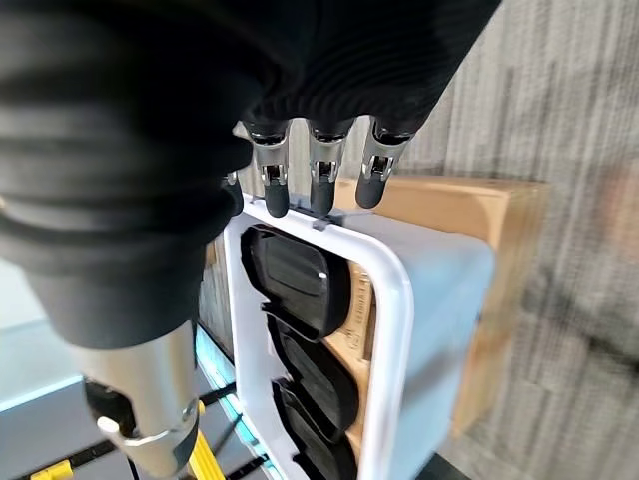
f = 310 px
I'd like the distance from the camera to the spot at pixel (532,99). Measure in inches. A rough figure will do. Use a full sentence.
In this image, the depth of the spot at pixel (532,99) is roughly 17in.

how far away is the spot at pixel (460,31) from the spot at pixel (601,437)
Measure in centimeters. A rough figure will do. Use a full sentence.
The Euclidean distance from the spot at pixel (601,437) to the spot at pixel (460,31) measures 65cm.

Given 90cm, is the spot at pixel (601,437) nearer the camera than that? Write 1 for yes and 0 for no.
1

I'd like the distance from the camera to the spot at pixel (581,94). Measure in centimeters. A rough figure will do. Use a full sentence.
From the lens, the spot at pixel (581,94) is about 38cm away.

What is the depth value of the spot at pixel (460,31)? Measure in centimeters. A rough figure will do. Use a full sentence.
The spot at pixel (460,31) sits 6cm from the camera.

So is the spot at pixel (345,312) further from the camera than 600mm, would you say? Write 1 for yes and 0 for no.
0

